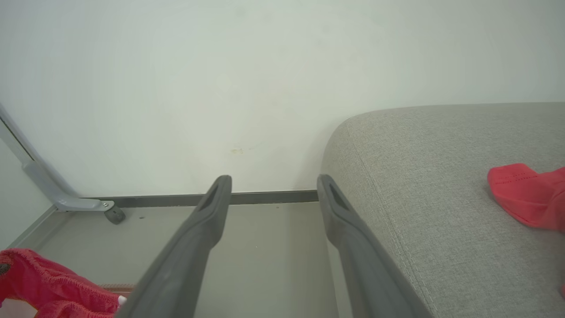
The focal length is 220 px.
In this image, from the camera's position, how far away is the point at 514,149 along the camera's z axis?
26.1 cm

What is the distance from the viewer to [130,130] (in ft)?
1.87

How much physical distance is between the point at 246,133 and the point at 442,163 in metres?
0.43

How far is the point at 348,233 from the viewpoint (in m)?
0.07

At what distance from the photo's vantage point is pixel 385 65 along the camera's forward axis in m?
0.44

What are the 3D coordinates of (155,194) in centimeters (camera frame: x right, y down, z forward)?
(-42.4, 6.7, 71.9)

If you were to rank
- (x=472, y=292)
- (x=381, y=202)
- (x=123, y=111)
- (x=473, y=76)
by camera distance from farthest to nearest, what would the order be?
(x=123, y=111) > (x=473, y=76) > (x=381, y=202) > (x=472, y=292)

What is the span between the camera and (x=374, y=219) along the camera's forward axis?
253 millimetres

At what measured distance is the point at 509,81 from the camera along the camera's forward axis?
17.20 inches

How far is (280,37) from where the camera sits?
0.42 meters

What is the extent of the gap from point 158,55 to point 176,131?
183 mm

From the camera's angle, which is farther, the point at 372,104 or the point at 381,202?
the point at 372,104

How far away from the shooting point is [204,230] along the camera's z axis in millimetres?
78

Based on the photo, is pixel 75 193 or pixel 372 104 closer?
pixel 372 104

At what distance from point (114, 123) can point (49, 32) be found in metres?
0.22

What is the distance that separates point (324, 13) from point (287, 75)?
0.433ft

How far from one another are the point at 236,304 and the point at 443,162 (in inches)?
19.29

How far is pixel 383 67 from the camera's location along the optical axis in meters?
0.45

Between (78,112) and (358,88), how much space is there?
707mm

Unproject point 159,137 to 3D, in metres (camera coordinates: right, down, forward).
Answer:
(-0.330, -0.104, 0.581)

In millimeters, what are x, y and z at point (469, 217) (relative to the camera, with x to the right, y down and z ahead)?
(184, 42, 201)

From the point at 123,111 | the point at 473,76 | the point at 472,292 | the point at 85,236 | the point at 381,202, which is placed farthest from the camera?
the point at 85,236

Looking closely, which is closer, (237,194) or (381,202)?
(381,202)
